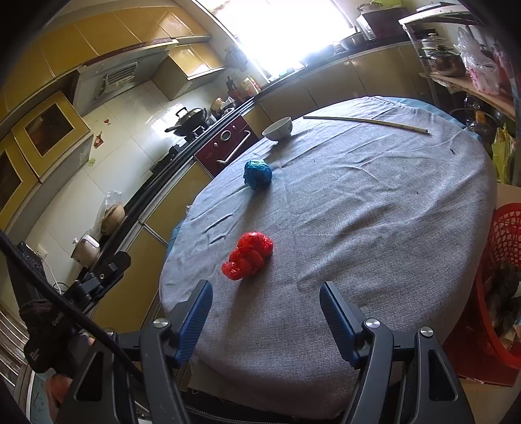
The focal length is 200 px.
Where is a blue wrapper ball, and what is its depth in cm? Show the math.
Pixel: (257, 171)
Opposite edges: (255, 159), (259, 188)
Apparent size = √((259 − 255)² + (188 − 159)²) = 29 px
True size ≈ 6.9 cm
Depth = focal length × true size / apparent size = 200 × 6.9 / 29 = 47.6 cm
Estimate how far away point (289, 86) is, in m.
1.28
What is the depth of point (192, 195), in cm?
86.2
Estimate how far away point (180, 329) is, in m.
0.07
